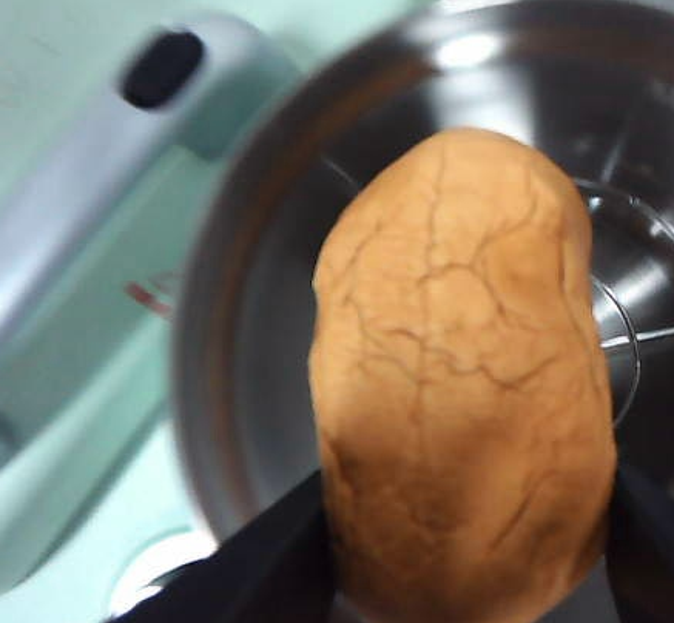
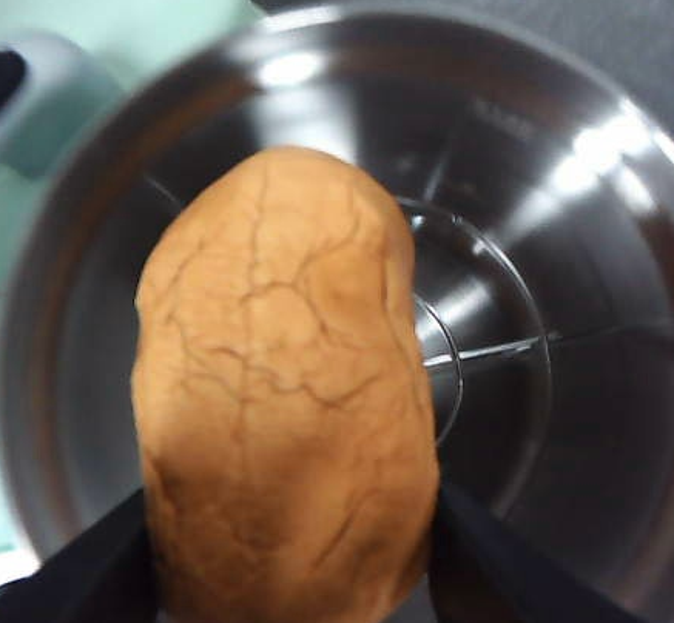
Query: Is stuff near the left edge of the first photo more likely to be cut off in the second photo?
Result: Yes
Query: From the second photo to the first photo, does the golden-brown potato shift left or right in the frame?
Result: Right
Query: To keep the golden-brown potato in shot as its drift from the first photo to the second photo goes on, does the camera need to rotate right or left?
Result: Left
